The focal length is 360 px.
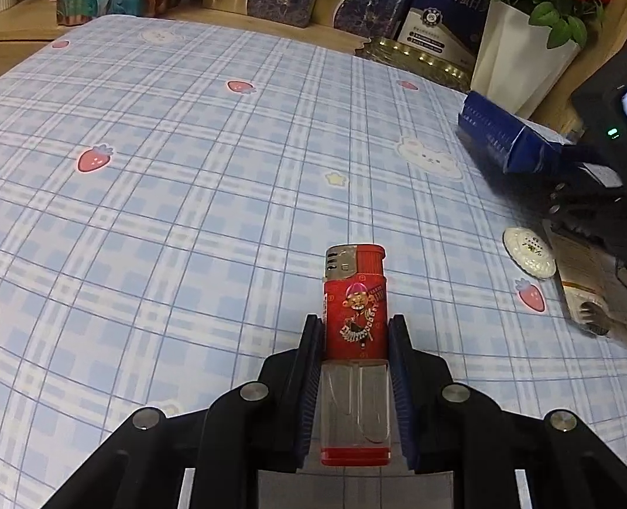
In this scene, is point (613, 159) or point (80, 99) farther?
point (80, 99)

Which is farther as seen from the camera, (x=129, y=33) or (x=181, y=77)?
(x=129, y=33)

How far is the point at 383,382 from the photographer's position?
0.113m

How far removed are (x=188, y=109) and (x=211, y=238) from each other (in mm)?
139

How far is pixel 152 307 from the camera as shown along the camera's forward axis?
15.9 cm

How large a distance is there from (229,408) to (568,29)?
1.746 feet

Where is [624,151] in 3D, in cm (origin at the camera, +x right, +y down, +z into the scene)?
(15.7, -5.1, 12.7)

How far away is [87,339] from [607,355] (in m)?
0.339

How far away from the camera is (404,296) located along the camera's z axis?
0.199m

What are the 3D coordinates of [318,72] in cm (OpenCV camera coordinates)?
(0.2, -20.5, 37.2)

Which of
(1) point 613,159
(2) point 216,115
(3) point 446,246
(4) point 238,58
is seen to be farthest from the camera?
(4) point 238,58

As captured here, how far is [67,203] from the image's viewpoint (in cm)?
18.1

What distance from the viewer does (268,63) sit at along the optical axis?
35.8 cm

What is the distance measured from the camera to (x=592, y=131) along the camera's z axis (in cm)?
14.2

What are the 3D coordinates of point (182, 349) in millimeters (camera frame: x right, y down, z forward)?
(-59, 43, 151)

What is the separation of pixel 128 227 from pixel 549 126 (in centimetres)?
64.8

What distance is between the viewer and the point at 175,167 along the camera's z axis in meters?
0.221

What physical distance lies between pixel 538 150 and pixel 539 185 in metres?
0.030

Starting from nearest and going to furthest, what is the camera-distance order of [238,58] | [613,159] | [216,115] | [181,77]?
1. [613,159]
2. [216,115]
3. [181,77]
4. [238,58]

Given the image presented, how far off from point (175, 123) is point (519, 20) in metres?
0.494

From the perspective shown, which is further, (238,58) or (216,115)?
(238,58)

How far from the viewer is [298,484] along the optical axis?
125 mm

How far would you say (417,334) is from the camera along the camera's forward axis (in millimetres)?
185
